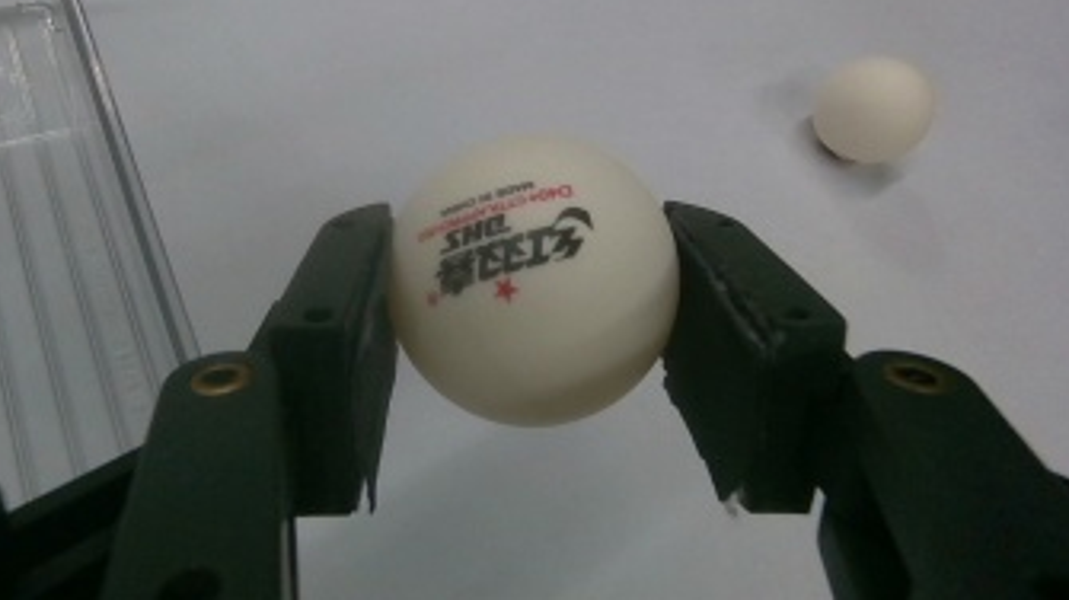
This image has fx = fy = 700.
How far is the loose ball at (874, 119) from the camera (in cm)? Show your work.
Actual size ≈ 3.7 cm
Edges: (874, 59), (874, 161)
Apparent size = 161 - 59 = 102 px
Distance = focal length × actual size / apparent size = 700 × 3.7 / 102 = 25.4 cm
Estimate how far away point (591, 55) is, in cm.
27.6
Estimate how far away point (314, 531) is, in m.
0.161
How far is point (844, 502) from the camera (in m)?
0.067
